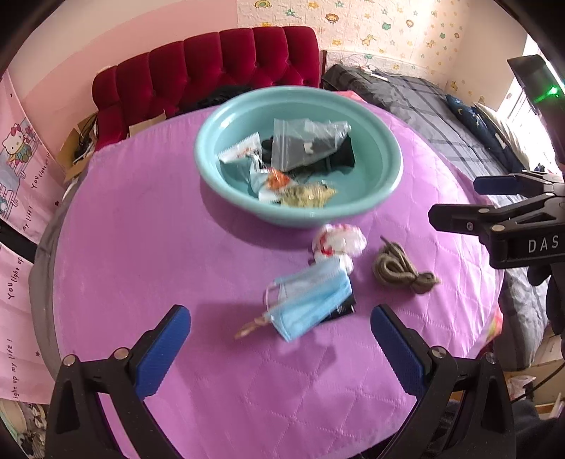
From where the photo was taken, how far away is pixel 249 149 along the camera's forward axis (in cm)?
27.5

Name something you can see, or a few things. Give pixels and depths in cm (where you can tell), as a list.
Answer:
- blue face mask (311, 300): 21.2 cm
- teal basin (384, 184): 21.3 cm
- coiled tan rope (399, 268)
- white crumpled plastic bag (338, 240): 23.5 cm
- purple quilted table cover (141, 247): 27.1 cm
- red tufted sofa (211, 67): 77.0 cm

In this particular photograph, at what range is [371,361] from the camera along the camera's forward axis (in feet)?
0.715

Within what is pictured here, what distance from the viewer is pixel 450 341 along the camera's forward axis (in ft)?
0.710

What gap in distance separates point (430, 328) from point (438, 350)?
23.1 centimetres

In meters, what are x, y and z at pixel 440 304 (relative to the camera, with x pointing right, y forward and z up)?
(0.233, 0.240, -0.086)

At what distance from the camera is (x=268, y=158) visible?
0.313m

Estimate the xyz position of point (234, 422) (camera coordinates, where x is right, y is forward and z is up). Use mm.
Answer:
(-51, 185, -206)

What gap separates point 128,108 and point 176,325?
1209 mm

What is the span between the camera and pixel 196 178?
328mm

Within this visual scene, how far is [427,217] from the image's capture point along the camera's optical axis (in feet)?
0.975

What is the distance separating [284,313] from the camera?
21.2 cm

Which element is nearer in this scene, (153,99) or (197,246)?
(197,246)

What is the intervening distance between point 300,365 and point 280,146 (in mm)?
295

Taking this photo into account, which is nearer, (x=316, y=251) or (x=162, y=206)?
(x=316, y=251)

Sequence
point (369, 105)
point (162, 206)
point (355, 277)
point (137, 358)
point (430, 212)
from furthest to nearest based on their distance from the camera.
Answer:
point (369, 105) > point (162, 206) > point (355, 277) > point (430, 212) > point (137, 358)

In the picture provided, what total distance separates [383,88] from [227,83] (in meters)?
0.883

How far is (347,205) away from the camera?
19.5cm
